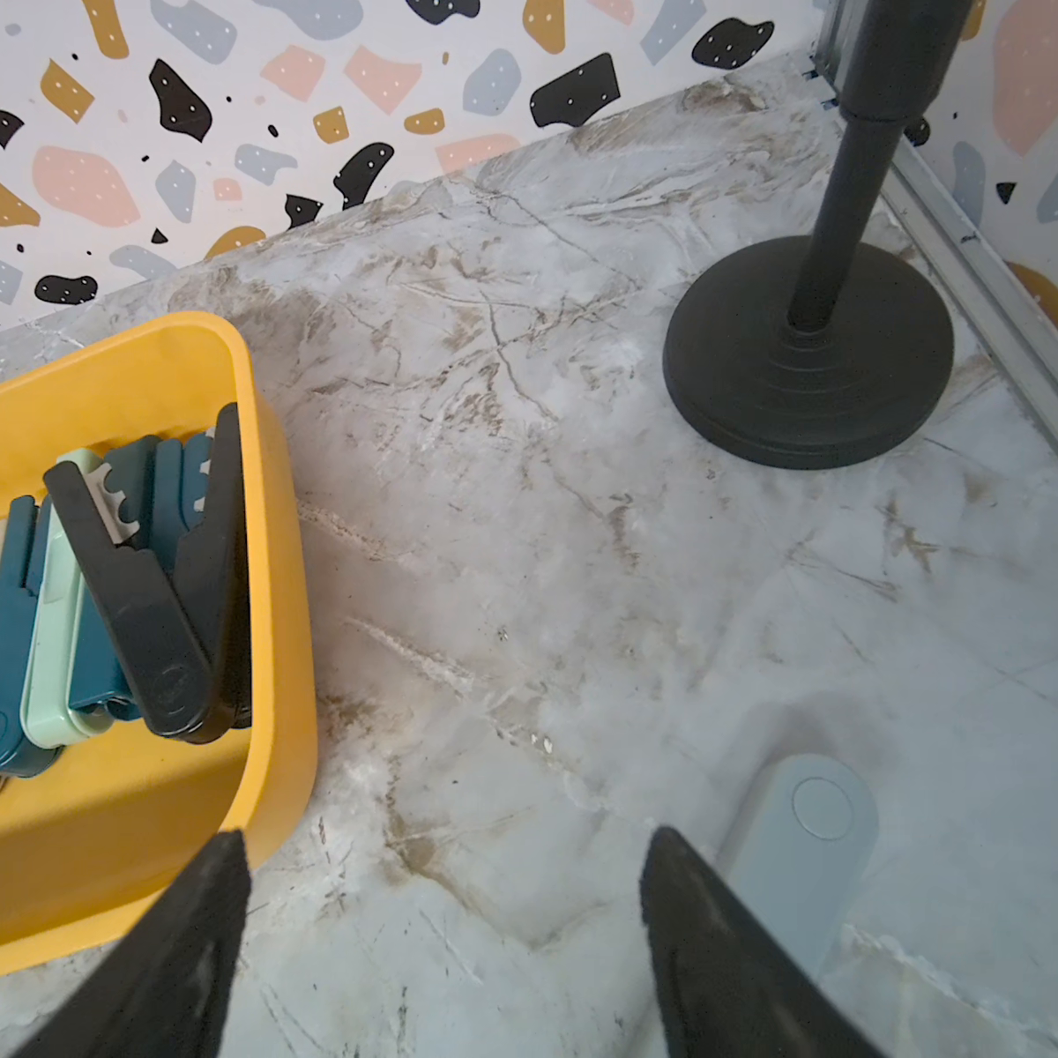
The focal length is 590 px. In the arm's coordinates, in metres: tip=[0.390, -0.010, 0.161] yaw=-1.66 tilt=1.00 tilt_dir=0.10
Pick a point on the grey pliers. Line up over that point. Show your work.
Grey pliers: at (803, 844)
Going straight down, the gripper lands at: (555, 874)
Gap right in the image ~ 0.079 m
Gap up in the image ~ 0.008 m
Image right, in the arm's axes = (cos(yaw), sin(yaw)) = (cos(-1.66), sin(-1.66)) = (-0.089, -0.996)
Image up, in the arm's axes = (-sin(yaw), cos(yaw)) = (0.996, -0.089)
Move = gap right * image right + gap up * image up = 0.079 * (-0.089, -0.996) + 0.008 * (0.996, -0.089) = (0.001, -0.079) m
Goal = tip + move = (0.390, -0.010) + (0.001, -0.079) = (0.391, -0.089) m
Length of the move = sqrt(0.001**2 + (-0.079)**2) = 0.079 m
Lined up to begin with (within 0.02 m)? 0.079 >= 0.02, so no
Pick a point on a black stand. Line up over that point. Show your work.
Black stand: at (803, 368)
Going straight down, the gripper lands at: (555, 874)
Gap right in the image ~ 0.122 m
Gap up in the image ~ 0.178 m
Image right, in the arm's axes = (cos(yaw), sin(yaw)) = (cos(-1.66), sin(-1.66)) = (-0.089, -0.996)
Image up, in the arm's axes = (-sin(yaw), cos(yaw)) = (0.996, -0.089)
Move = gap right * image right + gap up * image up = 0.122 * (-0.089, -0.996) + 0.178 * (0.996, -0.089) = (0.166, -0.137) m
Goal = tip + move = (0.390, -0.010) + (0.166, -0.137) = (0.556, -0.147) m
Length of the move = sqrt(0.166**2 + (-0.137)**2) = 0.215 m
Lined up to begin with (within 0.02 m)? 0.215 >= 0.02, so no
